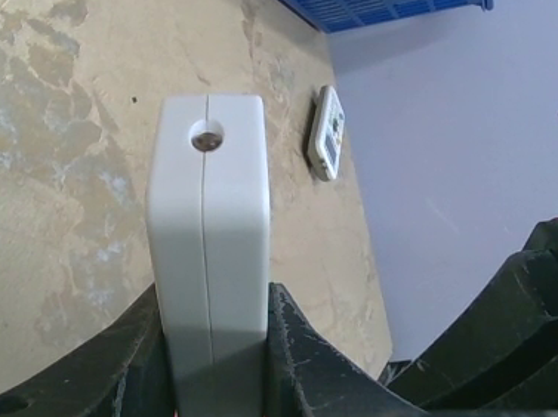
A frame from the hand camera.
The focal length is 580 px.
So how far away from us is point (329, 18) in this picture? Around 68.6 cm
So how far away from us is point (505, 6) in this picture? Around 75.4 cm
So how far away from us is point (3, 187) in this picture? Around 21.6 cm
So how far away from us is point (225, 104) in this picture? Around 10.5 cm
